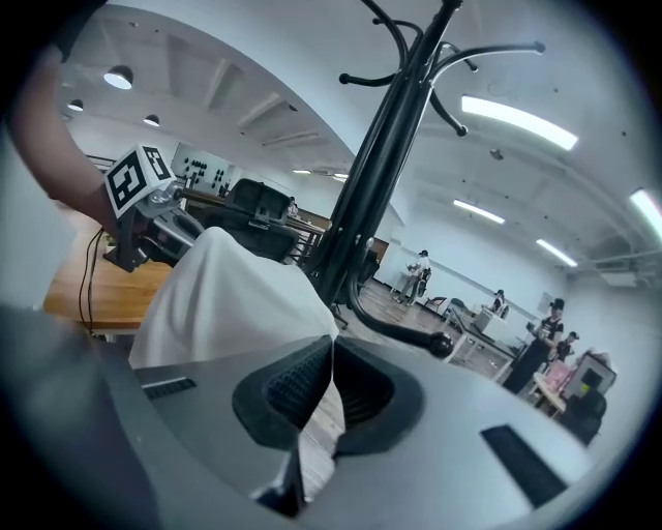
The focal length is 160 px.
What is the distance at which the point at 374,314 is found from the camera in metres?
2.689

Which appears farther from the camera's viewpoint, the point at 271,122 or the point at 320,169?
the point at 320,169

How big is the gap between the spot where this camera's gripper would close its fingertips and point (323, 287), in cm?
7.8

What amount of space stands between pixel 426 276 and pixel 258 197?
4.295m

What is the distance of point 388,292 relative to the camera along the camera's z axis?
4.470 m

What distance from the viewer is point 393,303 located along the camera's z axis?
144.70 inches

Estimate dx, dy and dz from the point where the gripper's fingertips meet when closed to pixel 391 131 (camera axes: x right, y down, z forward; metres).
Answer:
(0.072, -0.199, 0.031)

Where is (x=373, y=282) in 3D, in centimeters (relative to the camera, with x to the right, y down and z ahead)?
(131.8, 61.8, 495.9)

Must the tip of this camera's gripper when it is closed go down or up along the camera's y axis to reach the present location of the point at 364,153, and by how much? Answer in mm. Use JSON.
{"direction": "up", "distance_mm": 173}

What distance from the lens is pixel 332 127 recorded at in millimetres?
1401

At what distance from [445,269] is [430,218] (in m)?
1.575

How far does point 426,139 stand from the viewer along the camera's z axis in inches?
86.20

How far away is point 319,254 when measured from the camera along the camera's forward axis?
17.6 centimetres

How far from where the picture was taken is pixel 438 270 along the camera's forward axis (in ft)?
13.391

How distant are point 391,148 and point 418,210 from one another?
524.0 centimetres

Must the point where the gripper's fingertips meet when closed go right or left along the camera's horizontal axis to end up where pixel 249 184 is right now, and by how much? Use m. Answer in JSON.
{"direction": "left", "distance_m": 0.387}

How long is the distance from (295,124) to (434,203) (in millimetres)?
4659

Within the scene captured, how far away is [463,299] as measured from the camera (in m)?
3.599

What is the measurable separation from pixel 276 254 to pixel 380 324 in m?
0.827

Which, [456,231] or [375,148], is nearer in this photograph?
[375,148]

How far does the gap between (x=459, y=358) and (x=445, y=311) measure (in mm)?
2110

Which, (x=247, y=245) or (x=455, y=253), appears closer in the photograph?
(x=247, y=245)

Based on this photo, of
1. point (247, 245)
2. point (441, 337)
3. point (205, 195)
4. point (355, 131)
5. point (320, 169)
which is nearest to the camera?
point (441, 337)

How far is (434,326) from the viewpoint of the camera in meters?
3.185

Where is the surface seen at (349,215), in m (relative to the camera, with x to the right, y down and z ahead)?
(0.017, -0.050, 0.162)

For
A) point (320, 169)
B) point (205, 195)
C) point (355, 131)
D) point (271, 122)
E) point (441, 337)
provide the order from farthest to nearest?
point (320, 169) > point (271, 122) > point (355, 131) > point (205, 195) > point (441, 337)

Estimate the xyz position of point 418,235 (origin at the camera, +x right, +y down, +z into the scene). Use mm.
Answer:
(2624, -851, 4438)
